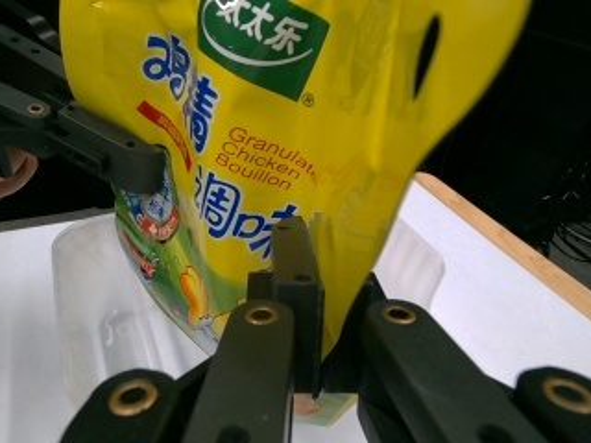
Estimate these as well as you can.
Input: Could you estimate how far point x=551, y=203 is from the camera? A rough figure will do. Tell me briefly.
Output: The depth of point x=551, y=203 is 1.57 m.
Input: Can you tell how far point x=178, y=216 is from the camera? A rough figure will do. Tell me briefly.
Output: The z-distance from the camera to point x=178, y=216 is 0.16 m.
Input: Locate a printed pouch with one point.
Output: x=279, y=139
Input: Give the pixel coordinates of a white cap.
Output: I can't see the white cap here.
